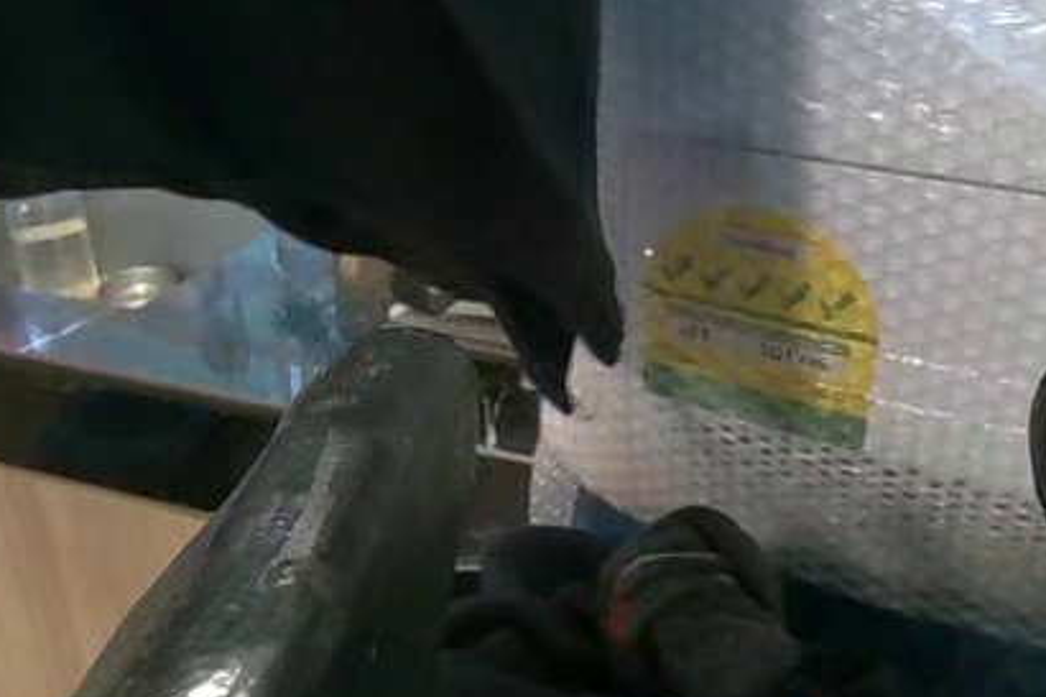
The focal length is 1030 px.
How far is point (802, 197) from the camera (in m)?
0.312
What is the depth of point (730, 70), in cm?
30.3
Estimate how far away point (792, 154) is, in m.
0.308
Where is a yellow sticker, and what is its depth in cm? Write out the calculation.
Pixel: (756, 317)
Opposite edges: (646, 281), (877, 348)
Span in pixels = √((877 − 646)² + (348 − 281)²) = 241 px
Real span ≈ 8.0 cm
Distance = focal length × real span ÷ span in pixels = 1030 × 8.0 ÷ 241 = 34.2 cm
